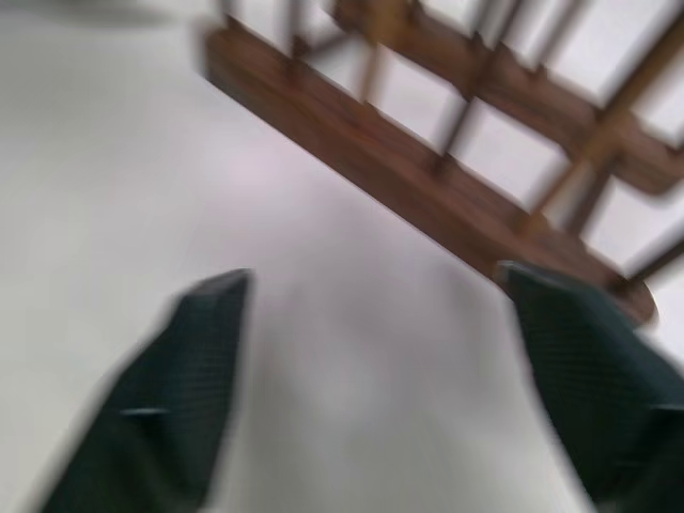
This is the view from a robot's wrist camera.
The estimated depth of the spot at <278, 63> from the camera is 7.3 in.
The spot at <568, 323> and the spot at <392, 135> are 4.6 in apart.
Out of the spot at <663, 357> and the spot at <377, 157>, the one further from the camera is the spot at <377, 157>.
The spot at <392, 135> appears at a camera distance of 6.7 in.
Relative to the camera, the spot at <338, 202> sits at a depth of 7.0 in.
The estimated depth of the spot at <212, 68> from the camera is 7.8 in.
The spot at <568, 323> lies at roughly 2.9 in from the camera.
